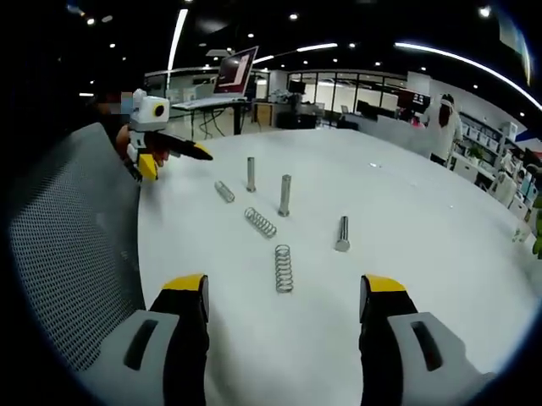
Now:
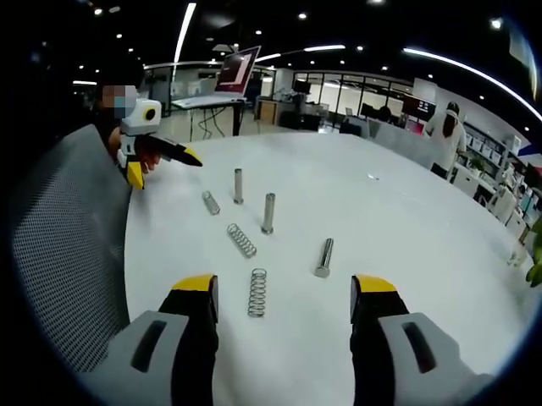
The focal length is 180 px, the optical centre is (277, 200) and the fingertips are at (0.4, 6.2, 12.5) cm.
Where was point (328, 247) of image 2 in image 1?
[344, 224]
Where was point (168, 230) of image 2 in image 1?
[182, 219]
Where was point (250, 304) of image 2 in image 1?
[277, 279]
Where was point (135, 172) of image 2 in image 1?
[147, 163]
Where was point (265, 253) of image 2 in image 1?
[284, 233]
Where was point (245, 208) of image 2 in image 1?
[258, 196]
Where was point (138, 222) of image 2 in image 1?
[150, 215]
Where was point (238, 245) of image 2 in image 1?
[257, 227]
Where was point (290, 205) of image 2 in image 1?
[302, 193]
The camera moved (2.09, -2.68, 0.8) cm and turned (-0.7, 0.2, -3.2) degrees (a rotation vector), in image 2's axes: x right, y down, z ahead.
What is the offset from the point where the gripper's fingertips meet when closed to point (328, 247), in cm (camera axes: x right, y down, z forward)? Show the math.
Same point in image 1: (344, 224)
Lens distortion: small
With the camera's turn undone = (344, 224) rotated by (0.7, -0.2, 3.2) degrees = (342, 225)
Shift in y = 225 − 247 = -22 px
Pixels from centre = 225 − 200 = 25 px
Depth = (focal length × move down − pixels from centre × move ahead) ÷ shift = (180 × (-2.68) − 25 × 0.8) ÷ (-22) = (-482.4 − 20) ÷ (-22) = -502.4 ÷ (-22) = 22.8 cm
Right of the camera ≈ 6.8 cm
Down from the camera ≈ 6.3 cm
Offset = (right, down, depth) − fingertips = (6.8, 6.3, 22.8) − (0.4, 6.2, 12.5) = (6.4, 0.1, 10.3) cm
Between the fingers? no
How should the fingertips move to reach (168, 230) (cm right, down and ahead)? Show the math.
Same point in image 1: (182, 219)
Lens distortion: too large to triangulate
Estimated depth ≈ 22.1 cm
Right of the camera ≈ -15.8 cm
Down from the camera ≈ 4.3 cm
Offset = (right, down, depth) − fingertips = (-15.8, 4.3, 22.1) − (0.4, 6.2, 12.5) = (-16.2, -1.9, 9.6) cm
Between the fingers? no
